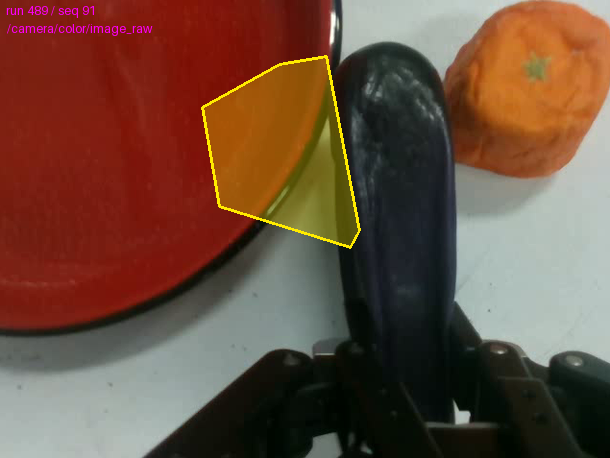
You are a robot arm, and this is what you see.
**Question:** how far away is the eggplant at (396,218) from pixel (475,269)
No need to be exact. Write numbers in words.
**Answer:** eighty-five millimetres

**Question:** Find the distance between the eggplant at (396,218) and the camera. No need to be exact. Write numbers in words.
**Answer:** one hundred sixty-five millimetres

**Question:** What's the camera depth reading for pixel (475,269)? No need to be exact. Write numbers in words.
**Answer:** two hundred thirty-six millimetres

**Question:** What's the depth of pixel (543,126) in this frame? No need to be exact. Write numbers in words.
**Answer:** two hundred millimetres

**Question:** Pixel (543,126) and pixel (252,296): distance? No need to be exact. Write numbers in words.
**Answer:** one hundred twenty-nine millimetres

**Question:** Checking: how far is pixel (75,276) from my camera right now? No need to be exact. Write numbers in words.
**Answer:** two hundred forty-one millimetres

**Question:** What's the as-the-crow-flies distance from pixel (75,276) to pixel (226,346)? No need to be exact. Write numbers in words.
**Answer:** sixty-nine millimetres

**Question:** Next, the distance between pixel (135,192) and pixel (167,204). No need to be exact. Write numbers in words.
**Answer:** fifteen millimetres

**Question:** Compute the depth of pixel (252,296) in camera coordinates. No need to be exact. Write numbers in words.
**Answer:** two hundred forty-four millimetres

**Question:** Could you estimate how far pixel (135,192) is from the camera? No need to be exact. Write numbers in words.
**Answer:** two hundred forty-six millimetres

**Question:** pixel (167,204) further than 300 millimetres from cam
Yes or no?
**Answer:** no

